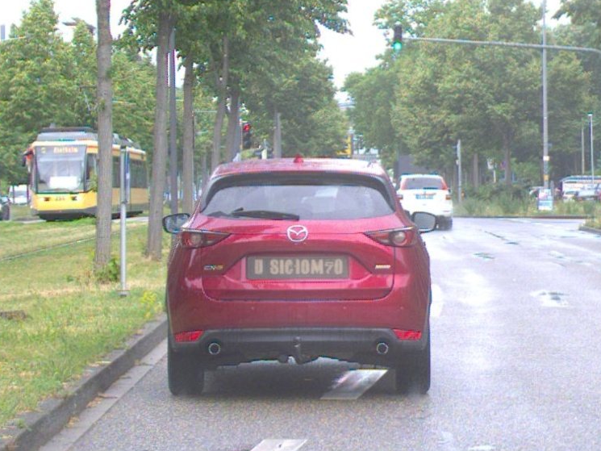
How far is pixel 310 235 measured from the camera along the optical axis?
18100 millimetres

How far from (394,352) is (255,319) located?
966mm

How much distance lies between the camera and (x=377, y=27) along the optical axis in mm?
75220

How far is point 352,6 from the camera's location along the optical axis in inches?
2955

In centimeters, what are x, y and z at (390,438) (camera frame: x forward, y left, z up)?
(1597, -52, -122)

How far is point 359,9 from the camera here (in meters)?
75.0

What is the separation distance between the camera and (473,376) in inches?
827

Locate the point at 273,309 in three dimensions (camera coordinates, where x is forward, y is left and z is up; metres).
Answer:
(18.08, 0.18, -0.55)

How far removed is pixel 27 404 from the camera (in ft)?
53.5

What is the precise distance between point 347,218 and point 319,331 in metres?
0.78

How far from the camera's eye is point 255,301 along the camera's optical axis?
59.6 feet

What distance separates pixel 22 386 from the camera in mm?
17906

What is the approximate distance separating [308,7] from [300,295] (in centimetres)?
4581

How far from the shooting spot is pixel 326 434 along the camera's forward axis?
53.4 feet

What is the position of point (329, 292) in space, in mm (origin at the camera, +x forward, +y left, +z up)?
(18102, -189, -437)

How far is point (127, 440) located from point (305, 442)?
1.04m
